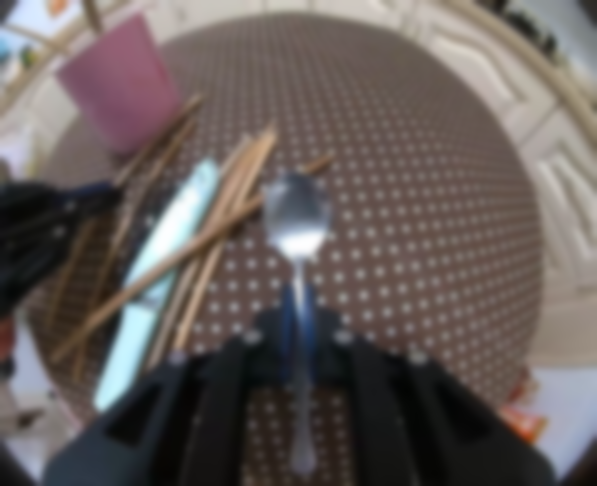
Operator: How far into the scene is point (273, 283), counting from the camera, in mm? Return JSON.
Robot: {"result_mm": 128}
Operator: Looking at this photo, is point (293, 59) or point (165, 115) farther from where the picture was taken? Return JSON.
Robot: {"result": "point (293, 59)"}
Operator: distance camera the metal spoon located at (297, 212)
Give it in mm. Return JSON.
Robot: {"result_mm": 132}
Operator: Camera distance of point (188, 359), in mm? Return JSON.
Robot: {"result_mm": 62}
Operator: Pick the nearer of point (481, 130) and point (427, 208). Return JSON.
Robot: {"result": "point (427, 208)"}
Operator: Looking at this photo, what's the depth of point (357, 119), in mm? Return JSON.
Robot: {"result_mm": 160}
